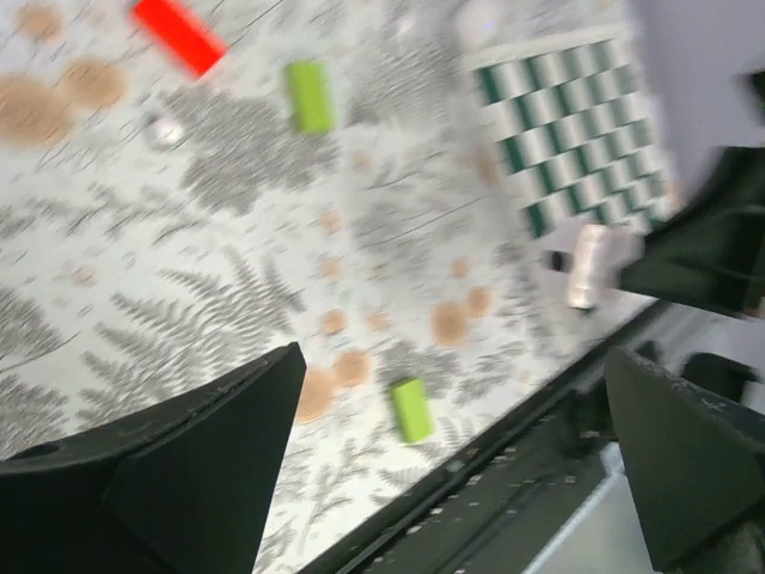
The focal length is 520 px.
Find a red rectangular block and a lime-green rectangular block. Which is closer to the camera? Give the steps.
Red rectangular block: pixel (176, 30), depth ≈ 32.8 cm
Lime-green rectangular block: pixel (303, 72), depth ≈ 38.1 cm
Compare the depths: 32.8 < 38.1
Closer to the camera: red rectangular block
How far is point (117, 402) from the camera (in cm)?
30.3
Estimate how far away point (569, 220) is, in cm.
59.8
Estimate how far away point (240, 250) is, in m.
0.35
